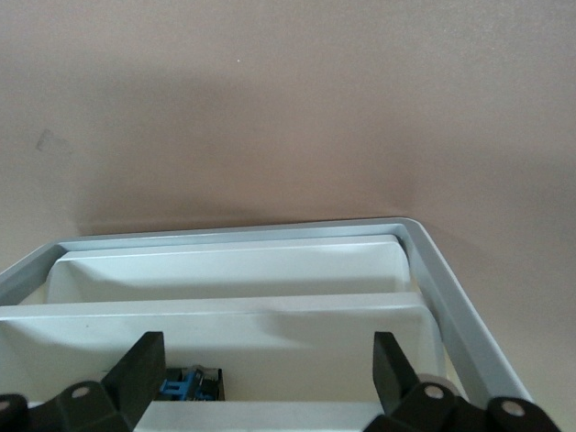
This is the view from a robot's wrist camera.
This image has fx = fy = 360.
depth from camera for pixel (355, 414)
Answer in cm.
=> Around 13.9 centimetres.
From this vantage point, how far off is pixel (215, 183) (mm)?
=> I'd say 258 millimetres.
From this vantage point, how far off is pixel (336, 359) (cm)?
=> It's roughly 19.8 centimetres from the lens.
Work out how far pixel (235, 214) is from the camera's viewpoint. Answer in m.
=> Pixel (235, 214) sits about 0.267 metres away.
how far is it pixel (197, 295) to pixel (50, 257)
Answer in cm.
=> Roughly 11.3 centimetres.
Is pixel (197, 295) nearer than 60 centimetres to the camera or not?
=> yes
